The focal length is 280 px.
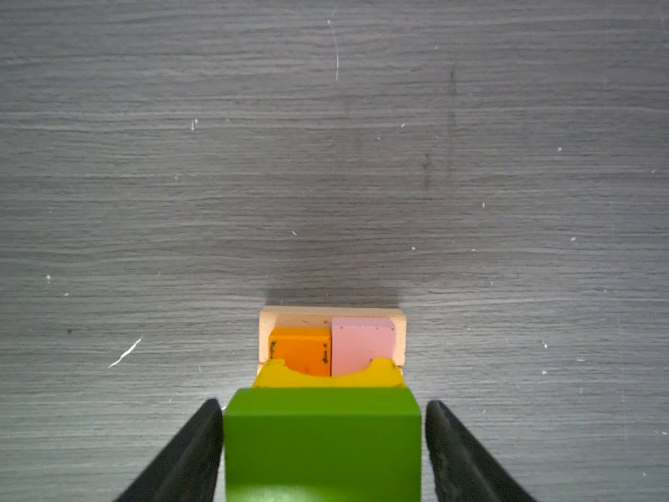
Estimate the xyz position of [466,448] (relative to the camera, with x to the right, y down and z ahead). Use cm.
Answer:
(3.4, 4.8, 7.3)

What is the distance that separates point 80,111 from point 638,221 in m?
0.31

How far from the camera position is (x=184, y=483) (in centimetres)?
6.3

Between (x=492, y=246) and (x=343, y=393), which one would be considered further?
(x=492, y=246)

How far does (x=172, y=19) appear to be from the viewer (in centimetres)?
14.9

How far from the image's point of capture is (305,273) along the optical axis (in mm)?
156

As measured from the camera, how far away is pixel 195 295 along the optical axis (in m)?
0.15

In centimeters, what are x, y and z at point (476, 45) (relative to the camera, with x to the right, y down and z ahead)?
(7.7, -10.4, 15.3)

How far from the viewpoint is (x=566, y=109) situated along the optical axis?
0.15 metres

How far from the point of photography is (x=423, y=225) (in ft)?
0.51

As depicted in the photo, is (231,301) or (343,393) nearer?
(343,393)

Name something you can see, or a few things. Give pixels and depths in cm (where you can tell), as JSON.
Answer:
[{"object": "pink block", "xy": [363, 343], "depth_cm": 12.8}, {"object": "orange block", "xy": [300, 350], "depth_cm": 12.8}, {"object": "green block", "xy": [321, 439], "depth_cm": 8.3}, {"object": "yellow block", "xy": [326, 380]}]

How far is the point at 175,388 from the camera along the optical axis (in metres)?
0.16

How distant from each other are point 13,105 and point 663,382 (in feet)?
1.27

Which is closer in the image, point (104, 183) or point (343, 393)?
point (343, 393)

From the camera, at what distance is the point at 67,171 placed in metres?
0.15

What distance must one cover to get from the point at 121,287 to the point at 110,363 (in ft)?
0.14

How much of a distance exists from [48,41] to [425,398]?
27.4 cm
